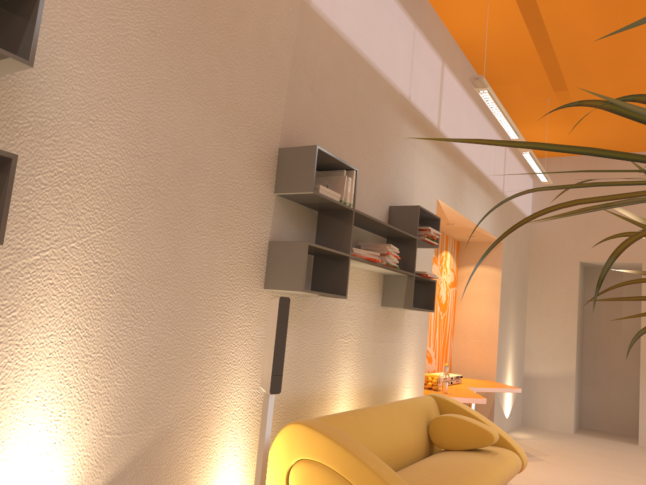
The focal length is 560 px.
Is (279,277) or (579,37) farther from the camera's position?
(579,37)

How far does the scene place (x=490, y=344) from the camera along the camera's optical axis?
24.5ft

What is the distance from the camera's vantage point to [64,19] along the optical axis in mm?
2003

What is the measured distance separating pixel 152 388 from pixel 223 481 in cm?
73

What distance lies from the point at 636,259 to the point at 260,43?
7412mm

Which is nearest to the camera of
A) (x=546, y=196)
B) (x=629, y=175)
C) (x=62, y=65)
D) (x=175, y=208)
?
(x=62, y=65)

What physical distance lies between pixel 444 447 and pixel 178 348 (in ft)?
7.60

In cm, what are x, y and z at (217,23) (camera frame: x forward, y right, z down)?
(269, -51, -105)

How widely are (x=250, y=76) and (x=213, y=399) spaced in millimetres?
1642

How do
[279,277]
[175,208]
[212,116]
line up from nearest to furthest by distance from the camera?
[175,208] < [212,116] < [279,277]

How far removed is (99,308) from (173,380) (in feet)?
1.71

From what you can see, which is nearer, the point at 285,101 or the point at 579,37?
the point at 285,101

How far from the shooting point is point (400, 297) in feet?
13.9

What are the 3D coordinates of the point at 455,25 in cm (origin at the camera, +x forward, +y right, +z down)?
(544, 129, -211)

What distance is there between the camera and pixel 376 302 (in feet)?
13.9

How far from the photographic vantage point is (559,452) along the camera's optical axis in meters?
6.92

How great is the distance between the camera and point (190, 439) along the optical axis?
2.57 meters

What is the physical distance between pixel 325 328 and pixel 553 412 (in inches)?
252

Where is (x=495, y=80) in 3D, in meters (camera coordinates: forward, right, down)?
(6.55, 2.02, -1.89)

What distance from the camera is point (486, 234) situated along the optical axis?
708cm

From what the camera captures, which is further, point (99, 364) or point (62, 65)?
point (99, 364)

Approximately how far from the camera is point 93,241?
2.12 metres

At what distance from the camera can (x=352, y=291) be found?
3.90m
